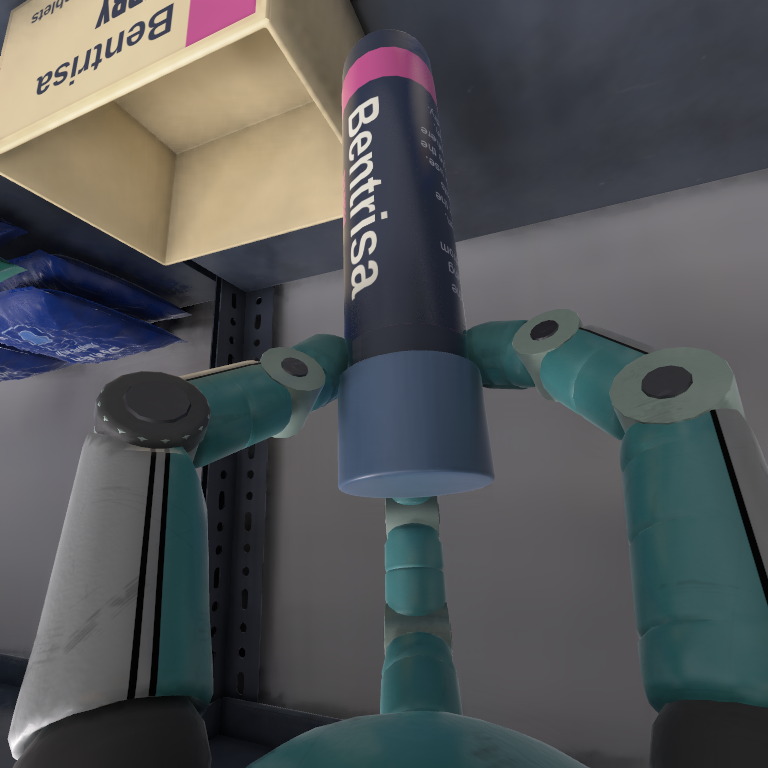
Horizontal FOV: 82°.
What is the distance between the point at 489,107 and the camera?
335mm

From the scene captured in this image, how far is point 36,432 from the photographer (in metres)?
0.803

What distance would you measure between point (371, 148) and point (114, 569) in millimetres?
129

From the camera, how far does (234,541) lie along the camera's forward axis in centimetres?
55.3

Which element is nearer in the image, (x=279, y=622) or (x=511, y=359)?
(x=511, y=359)

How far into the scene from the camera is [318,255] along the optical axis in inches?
21.19

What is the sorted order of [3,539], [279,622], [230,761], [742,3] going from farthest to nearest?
1. [3,539]
2. [279,622]
3. [230,761]
4. [742,3]

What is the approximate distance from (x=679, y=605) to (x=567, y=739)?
1.579ft

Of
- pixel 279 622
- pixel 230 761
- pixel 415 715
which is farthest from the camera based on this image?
pixel 279 622

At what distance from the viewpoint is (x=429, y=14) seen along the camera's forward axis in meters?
0.268

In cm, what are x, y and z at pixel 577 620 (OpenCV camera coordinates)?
(18.5, 22.6, 41.6)

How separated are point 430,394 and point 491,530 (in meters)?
0.408

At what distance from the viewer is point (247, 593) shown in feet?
1.841

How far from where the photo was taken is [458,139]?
1.196 ft

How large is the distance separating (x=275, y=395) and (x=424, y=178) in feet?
0.266

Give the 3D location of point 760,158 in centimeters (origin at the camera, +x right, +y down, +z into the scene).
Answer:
(34.0, -20.4, 39.4)

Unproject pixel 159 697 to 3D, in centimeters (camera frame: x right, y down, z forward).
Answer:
(-2.4, 3.4, 4.7)

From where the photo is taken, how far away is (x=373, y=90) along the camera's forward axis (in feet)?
0.472

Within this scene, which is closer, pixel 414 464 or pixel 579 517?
pixel 414 464

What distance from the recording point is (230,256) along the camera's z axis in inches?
21.09

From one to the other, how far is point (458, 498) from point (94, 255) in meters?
0.518

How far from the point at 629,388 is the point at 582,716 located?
46.5cm

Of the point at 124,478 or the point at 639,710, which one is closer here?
the point at 124,478
